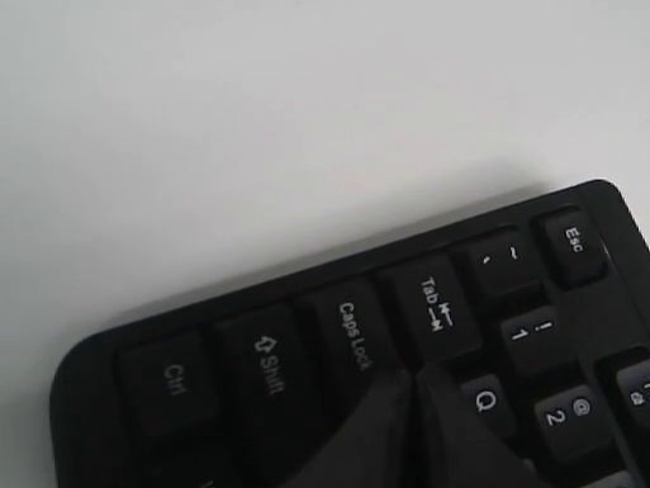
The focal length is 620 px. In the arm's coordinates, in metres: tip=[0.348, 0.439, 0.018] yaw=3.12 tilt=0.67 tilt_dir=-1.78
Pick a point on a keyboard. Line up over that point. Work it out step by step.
Keyboard: at (186, 408)
Where the gripper would land: (389, 447)
Error right in the image ≈ -0.044 m
Error up in the image ≈ 0.006 m
Image right, in the arm's axes = (cos(yaw), sin(yaw)) = (cos(3.12), sin(3.12)) = (-1.000, 0.022)
Image up, in the arm's axes = (-sin(yaw), cos(yaw)) = (-0.022, -1.000)
Move = error right × image right + error up × image up = -0.044 × (-1.000, 0.022) + 0.006 × (-0.022, -1.000) = (0.044, -0.007) m
Goal = tip + move = (0.348, 0.439) + (0.044, -0.007) = (0.392, 0.432) m
Length of the move = √(0.044² + (-0.007)²) = 0.045 m
Already lined up (within 0.02 m)? 0.045 ≥ 0.02, so no
